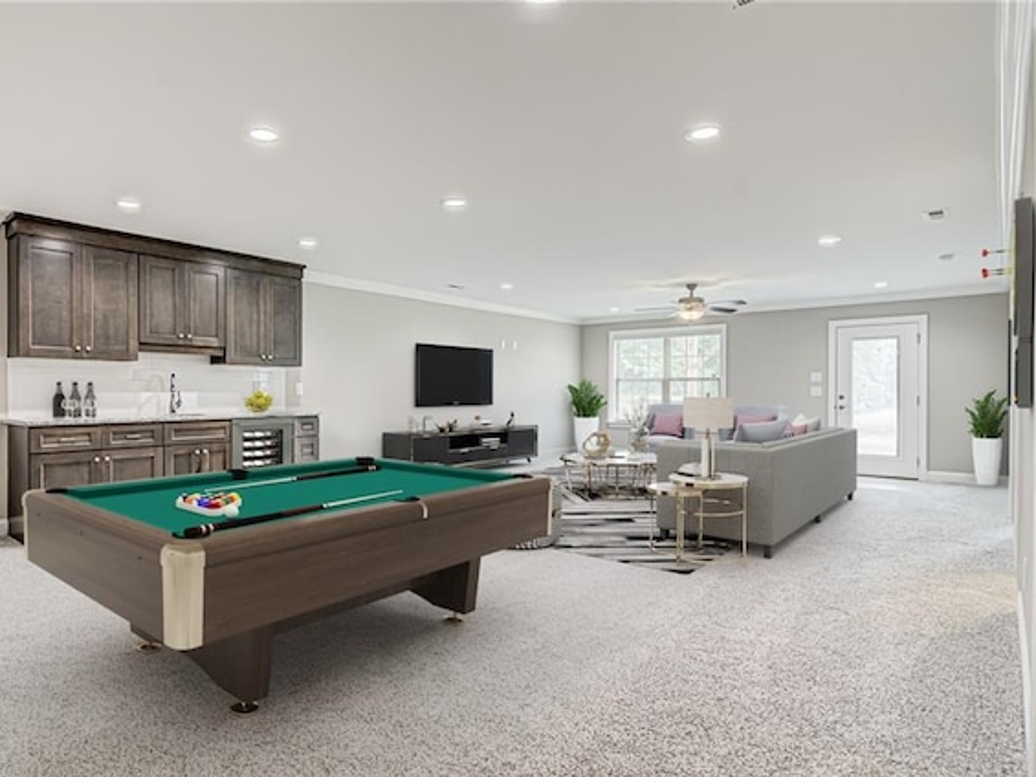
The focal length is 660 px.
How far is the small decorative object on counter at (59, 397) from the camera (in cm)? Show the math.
Endpoints: (59, 381), (59, 418)
Real size ≈ 29.2 cm
Apparent size = 418 - 381 = 37 px
Depth = focal length · real size / apparent size = 660 · 29.2 / 37 = 520.9 cm
